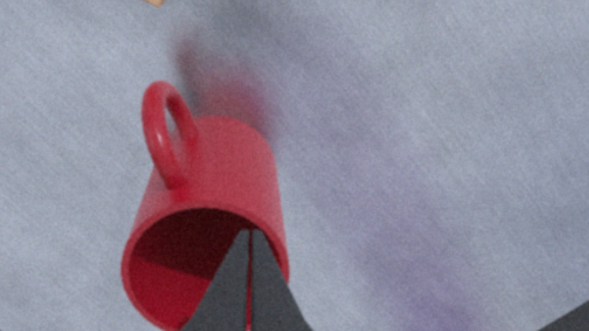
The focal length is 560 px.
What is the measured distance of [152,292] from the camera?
0.243 meters

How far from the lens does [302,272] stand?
349 millimetres

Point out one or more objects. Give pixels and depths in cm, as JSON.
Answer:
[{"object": "mug", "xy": [196, 235], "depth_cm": 30.8}]

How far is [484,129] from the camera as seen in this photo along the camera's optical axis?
1.048ft

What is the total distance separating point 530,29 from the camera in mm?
298

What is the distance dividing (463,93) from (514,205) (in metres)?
0.082

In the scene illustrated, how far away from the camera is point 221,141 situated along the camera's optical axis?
26.9 centimetres

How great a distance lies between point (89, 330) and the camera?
13.92 inches

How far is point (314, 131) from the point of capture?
311 mm

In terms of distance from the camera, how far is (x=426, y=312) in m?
0.370

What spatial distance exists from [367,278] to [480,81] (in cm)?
13.8

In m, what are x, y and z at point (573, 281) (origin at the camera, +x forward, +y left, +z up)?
(0.369, -0.181, -0.075)

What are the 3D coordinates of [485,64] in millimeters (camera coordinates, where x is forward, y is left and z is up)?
(304, -102, 54)
